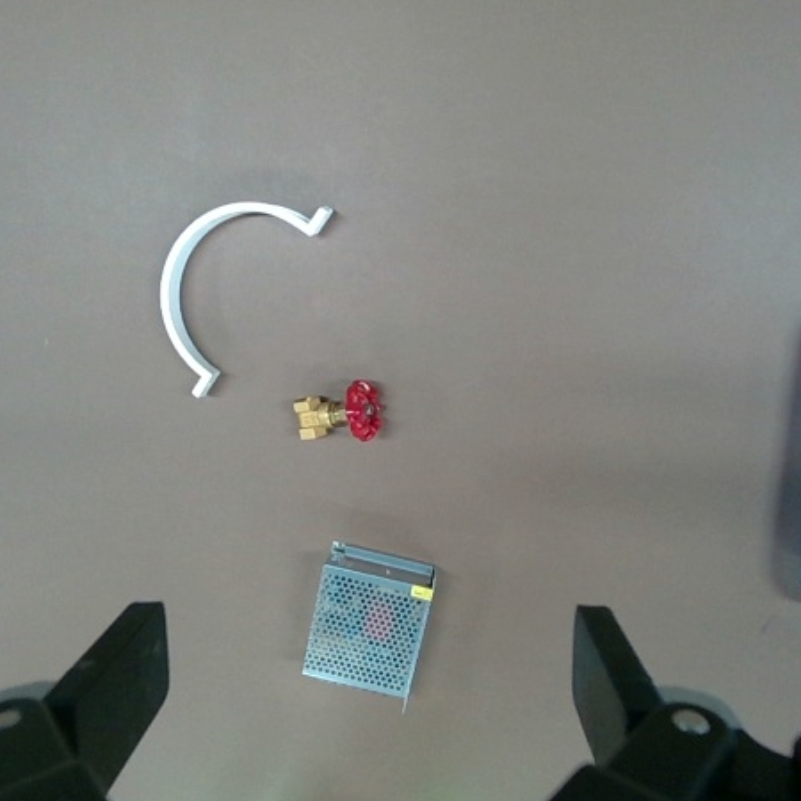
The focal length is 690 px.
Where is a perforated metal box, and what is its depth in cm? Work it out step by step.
Pixel: (374, 598)
Edge pixels: (354, 685), (384, 555)
Size in pixels = √((384 − 354)² + (685 − 555)²) = 133 px
Real size ≈ 12.3 cm
Distance = focal length × real size / size in pixels = 690 × 12.3 / 133 = 63.8 cm
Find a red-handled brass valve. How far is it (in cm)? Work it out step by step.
Pixel: (319, 415)
Edge pixels: (294, 410), (381, 410)
Size in pixels = 381 − 294 = 87 px
Real size ≈ 7.6 cm
Distance = focal length × real size / size in pixels = 690 × 7.6 / 87 = 60.3 cm
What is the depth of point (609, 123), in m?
0.566
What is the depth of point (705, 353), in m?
0.589
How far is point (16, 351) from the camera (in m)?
0.633
